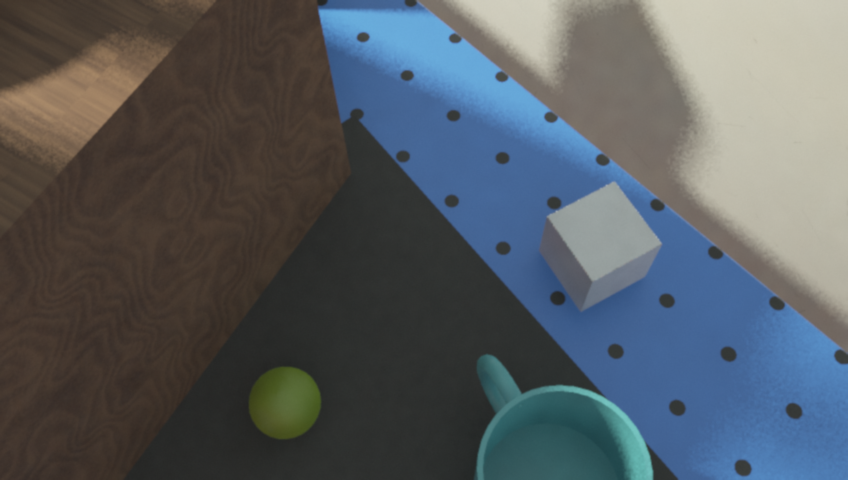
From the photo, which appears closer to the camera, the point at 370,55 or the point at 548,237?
the point at 548,237

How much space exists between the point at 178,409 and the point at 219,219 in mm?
142

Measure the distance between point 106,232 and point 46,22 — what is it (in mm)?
94

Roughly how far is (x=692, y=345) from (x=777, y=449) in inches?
3.09

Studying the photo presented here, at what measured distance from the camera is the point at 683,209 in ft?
2.99

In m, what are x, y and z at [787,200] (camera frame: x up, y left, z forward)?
(0.036, -0.329, 0.771)

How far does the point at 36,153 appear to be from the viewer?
1.105ft

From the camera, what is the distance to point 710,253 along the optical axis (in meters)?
0.57

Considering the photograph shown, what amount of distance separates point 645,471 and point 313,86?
0.28 m

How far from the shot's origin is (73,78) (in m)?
0.35

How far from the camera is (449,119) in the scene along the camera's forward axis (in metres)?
0.62

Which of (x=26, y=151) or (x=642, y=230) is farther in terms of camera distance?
(x=642, y=230)

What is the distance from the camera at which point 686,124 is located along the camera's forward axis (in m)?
0.81

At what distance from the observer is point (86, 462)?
0.47 m

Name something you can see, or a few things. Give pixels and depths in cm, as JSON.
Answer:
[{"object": "ball", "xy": [284, 402], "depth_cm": 49.2}, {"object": "mug", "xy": [555, 434], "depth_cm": 51.8}]

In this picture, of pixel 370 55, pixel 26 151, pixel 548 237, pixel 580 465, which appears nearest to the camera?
pixel 26 151

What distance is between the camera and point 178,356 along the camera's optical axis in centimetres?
50.3

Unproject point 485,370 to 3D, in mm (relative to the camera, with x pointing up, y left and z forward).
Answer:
(-74, -35, 480)
